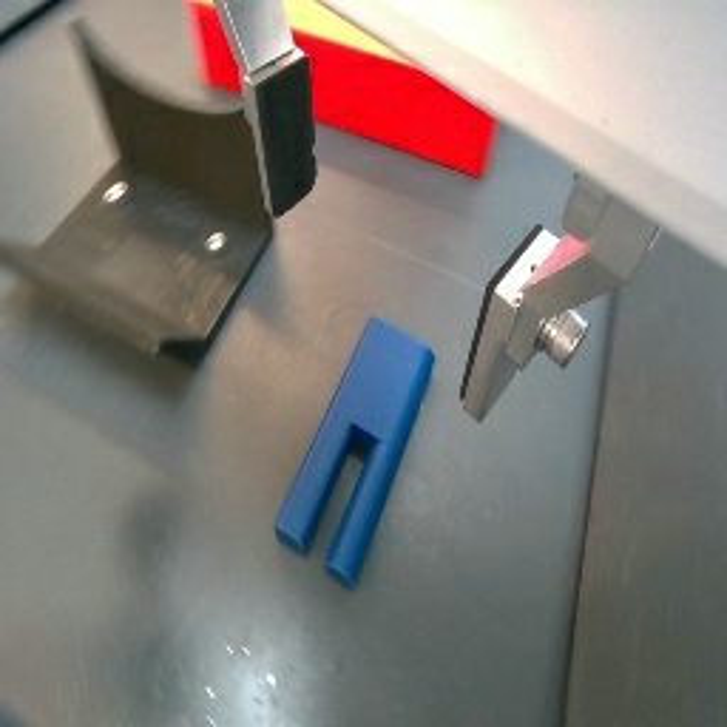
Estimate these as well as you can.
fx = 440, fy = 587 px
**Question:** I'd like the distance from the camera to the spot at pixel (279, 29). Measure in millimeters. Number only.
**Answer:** 149

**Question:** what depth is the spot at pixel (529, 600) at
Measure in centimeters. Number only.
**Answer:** 19.6

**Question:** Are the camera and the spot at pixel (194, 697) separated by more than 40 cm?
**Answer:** no

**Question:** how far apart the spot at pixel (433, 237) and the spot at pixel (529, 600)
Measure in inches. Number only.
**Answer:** 6.8

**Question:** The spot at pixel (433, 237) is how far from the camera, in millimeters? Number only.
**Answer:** 292

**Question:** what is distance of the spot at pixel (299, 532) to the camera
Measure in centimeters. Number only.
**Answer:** 19.0

